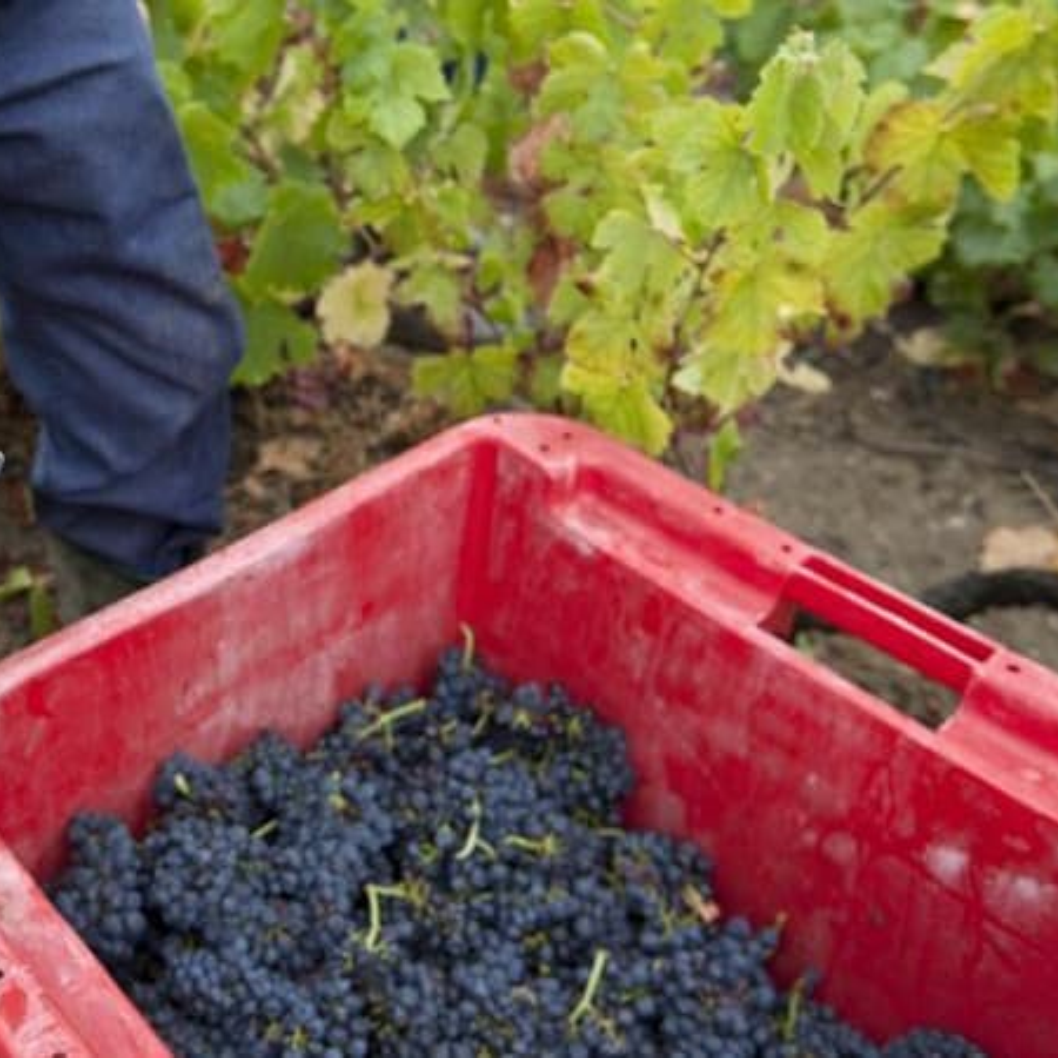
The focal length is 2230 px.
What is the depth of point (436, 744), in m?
1.327
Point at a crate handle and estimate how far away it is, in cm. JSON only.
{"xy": [887, 621], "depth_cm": 115.8}
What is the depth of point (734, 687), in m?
1.213
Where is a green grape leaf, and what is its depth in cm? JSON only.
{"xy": [807, 109], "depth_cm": 116.9}
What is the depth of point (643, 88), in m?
1.332
